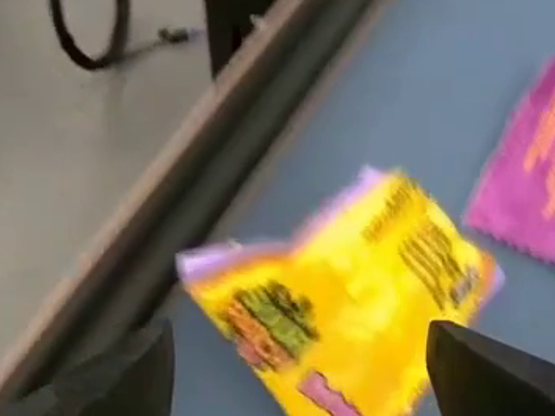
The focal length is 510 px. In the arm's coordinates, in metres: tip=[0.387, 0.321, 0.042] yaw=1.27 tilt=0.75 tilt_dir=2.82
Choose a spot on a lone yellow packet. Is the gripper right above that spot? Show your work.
Lone yellow packet: at (347, 310)
Going straight down, the gripper lands at: (295, 374)
Offset right in the picture: about 0.014 m
Offset up in the picture: about 0.016 m
Picture right, in the arm's axes = (cos(yaw), sin(yaw)) = (cos(1.27), sin(1.27)) = (0.296, 0.955)
Picture up, in the arm's axes = (-sin(yaw), cos(yaw)) = (-0.955, 0.296)
Move = offset right * picture right + offset up * picture up = 0.014 * (0.296, 0.955) + 0.016 * (-0.955, 0.296) = (-0.011, 0.018) m
Target = tip + move = (0.387, 0.321) + (-0.011, 0.018) = (0.376, 0.339) m
Length of the move = sqrt((-0.011)^2 + 0.018^2) = 0.021 m
Lined up (within 0.02 m)? 0.021 >= 0.02, so no
